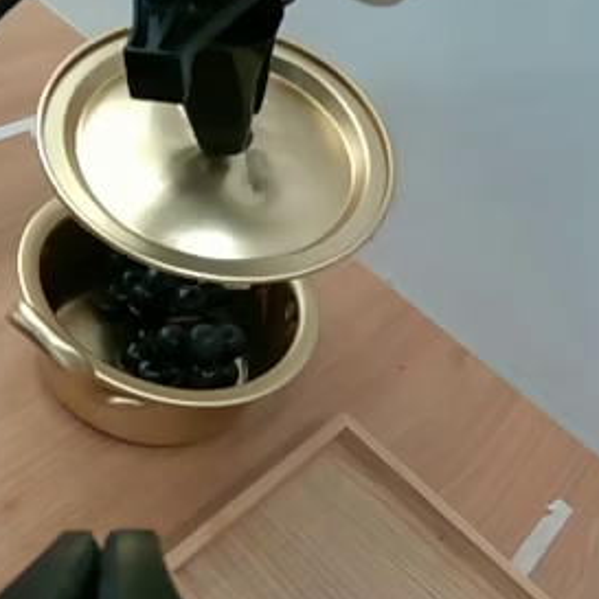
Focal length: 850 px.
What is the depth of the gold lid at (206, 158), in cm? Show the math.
Real size: about 16.7 cm
Edges: (40, 147), (391, 171)
Size in pixels = sqrt((391 - 40)^2 + (171 - 147)^2) = 352 px
Depth = focal length * real size / size in pixels = 850 * 16.7 / 352 = 40.3 cm
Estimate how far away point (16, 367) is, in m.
0.479
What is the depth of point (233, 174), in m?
0.405
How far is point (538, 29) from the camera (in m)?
0.476
